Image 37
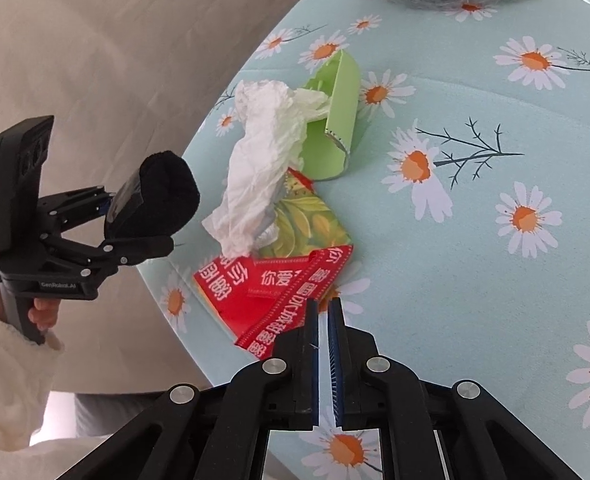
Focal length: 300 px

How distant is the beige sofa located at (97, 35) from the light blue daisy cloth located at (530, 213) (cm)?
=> 61.3cm
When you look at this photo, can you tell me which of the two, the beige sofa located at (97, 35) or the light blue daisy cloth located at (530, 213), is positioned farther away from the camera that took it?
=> The beige sofa
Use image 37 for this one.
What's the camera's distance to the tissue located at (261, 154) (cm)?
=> 18.3cm
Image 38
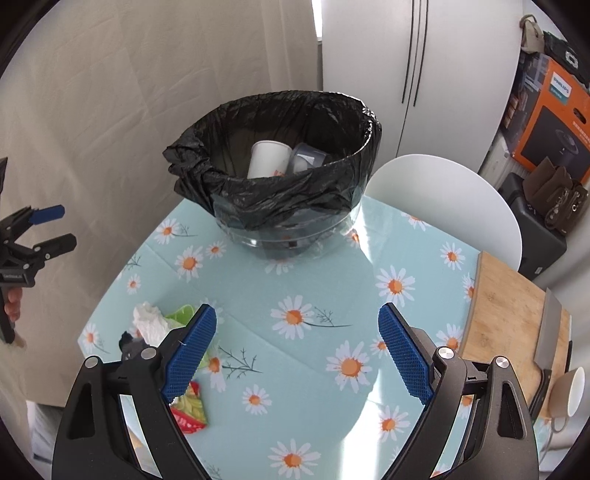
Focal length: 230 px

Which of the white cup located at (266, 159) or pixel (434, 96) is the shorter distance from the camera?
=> The white cup located at (266, 159)
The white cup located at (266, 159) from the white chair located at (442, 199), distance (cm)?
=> 36.0cm
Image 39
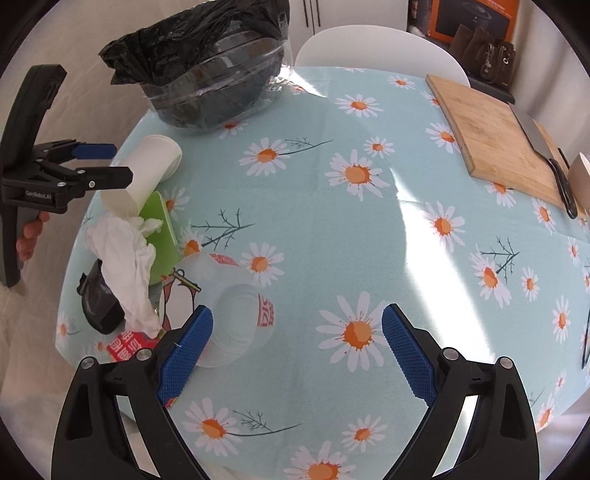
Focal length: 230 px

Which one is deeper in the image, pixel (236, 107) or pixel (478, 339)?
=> Pixel (236, 107)
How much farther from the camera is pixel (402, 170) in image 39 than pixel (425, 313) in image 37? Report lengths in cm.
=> 7.7cm
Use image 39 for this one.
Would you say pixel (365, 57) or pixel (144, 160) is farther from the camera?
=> Pixel (365, 57)
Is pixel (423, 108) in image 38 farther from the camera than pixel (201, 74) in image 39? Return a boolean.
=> True
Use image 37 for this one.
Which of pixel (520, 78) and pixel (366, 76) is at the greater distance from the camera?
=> Pixel (366, 76)
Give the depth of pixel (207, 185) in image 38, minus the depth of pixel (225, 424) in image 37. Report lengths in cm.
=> 14.9cm
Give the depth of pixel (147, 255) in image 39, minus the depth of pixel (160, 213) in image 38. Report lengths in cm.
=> -45.6cm
